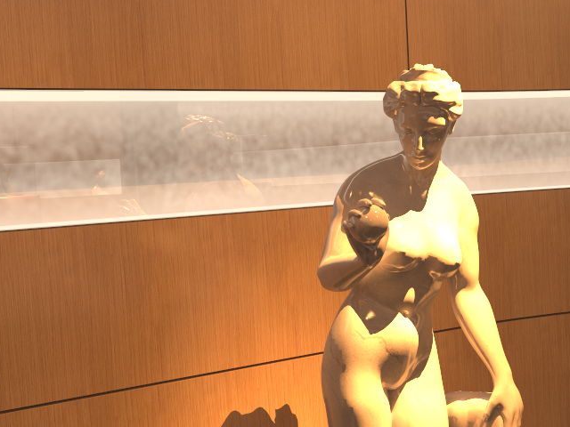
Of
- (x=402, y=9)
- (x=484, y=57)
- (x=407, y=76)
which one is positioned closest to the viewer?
(x=407, y=76)

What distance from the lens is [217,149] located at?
2.57 meters

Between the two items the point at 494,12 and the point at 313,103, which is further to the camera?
the point at 494,12

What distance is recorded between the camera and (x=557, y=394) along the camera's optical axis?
3322 mm

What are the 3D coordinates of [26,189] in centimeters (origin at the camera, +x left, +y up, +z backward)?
(75, 7, -225)

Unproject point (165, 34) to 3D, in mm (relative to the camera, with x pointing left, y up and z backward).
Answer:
(375, 562, -2458)

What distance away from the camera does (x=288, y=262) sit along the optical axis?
271 centimetres

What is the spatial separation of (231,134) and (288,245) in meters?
0.43

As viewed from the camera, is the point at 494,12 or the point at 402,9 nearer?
the point at 402,9

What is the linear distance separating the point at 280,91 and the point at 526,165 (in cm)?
116

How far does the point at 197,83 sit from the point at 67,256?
0.69 meters

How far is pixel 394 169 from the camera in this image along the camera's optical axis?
2205 millimetres

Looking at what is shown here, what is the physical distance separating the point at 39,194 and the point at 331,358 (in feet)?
3.15

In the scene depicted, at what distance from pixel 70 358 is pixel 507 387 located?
1255 millimetres

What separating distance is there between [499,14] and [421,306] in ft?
4.89

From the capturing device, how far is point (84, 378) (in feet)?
7.67

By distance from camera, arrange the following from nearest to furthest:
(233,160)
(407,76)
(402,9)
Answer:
(407,76), (233,160), (402,9)

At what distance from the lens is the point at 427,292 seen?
2.20 m

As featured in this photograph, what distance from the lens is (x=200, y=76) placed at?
99.3 inches

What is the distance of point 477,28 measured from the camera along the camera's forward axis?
313 centimetres

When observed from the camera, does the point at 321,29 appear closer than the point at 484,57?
Yes

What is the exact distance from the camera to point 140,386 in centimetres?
244

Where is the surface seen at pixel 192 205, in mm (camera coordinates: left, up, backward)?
(296, 24, -2522)
